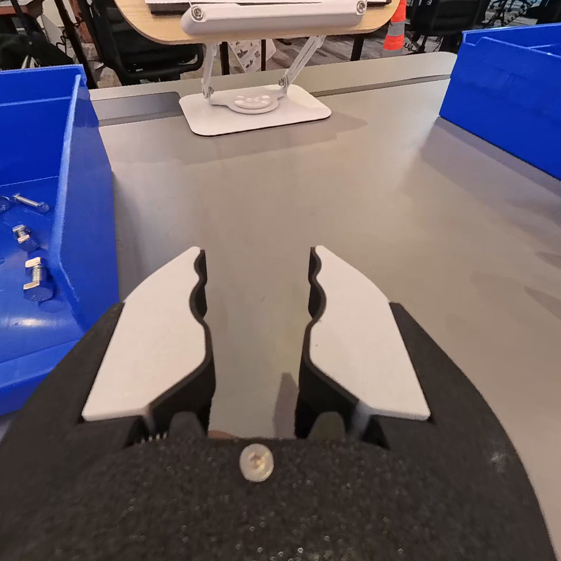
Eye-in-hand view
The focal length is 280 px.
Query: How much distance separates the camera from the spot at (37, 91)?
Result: 24.8 centimeters
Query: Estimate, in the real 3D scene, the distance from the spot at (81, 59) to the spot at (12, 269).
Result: 245.1 centimeters
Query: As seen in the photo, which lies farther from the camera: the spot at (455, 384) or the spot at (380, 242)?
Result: the spot at (380, 242)
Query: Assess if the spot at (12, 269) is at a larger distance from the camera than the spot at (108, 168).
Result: no
